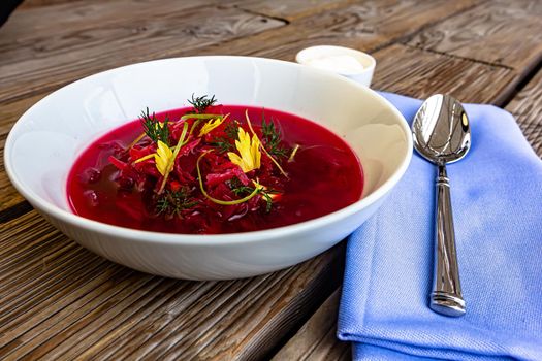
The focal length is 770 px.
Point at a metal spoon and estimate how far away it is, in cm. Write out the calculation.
Location: (443, 150)
Edges: (441, 94), (447, 315)
Apparent size = sqrt((447 - 441)^2 + (315 - 94)^2) = 221 px
Physical size: about 13.7 cm
Depth = focal length * physical size / apparent size = 770 * 13.7 / 221 = 47.7 cm
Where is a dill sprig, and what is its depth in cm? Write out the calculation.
Location: (272, 137)
Edges: (262, 112), (281, 156)
Apparent size = sqrt((281 - 262)^2 + (156 - 112)^2) = 48 px
Physical size: about 2.6 cm
Depth = focal length * physical size / apparent size = 770 * 2.6 / 48 = 41.7 cm
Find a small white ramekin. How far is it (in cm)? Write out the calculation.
Location: (340, 62)
Edges: (297, 53), (374, 70)
Apparent size = sqrt((374 - 297)^2 + (70 - 53)^2) = 79 px
Physical size: about 5.8 cm
Depth = focal length * physical size / apparent size = 770 * 5.8 / 79 = 56.5 cm
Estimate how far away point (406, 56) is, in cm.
66.1
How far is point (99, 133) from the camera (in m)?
0.448
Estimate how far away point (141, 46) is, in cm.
65.5
